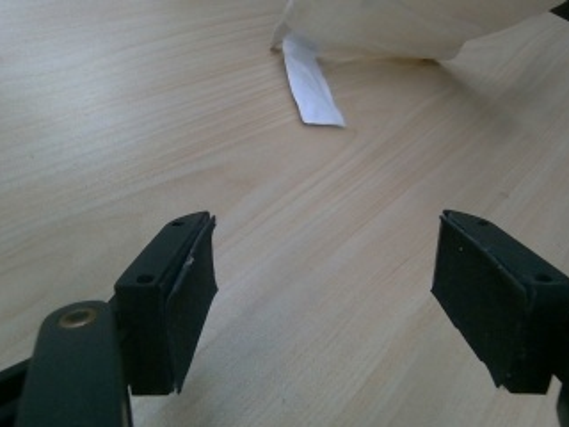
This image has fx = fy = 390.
### Depth-wise, the surface at (61, 64) or the label: which comes first? Tell me briefly.
The surface at (61, 64), by the look of it.

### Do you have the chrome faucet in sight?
No

### What is the direct line distance between the surface at (237, 82) and the surface at (329, 402)? Tell me briefly.
Estimated: 18.6cm.

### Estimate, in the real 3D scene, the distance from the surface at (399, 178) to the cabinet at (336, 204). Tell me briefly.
I don't see any cabinet in this image.

